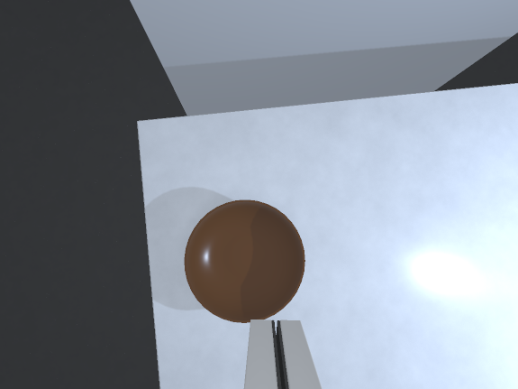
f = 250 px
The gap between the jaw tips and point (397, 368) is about 43.3 cm.
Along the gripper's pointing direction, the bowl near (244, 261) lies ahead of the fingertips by 27.2 cm.
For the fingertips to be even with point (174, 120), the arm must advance 36.8 cm.
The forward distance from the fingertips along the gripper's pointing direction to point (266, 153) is 35.1 cm.
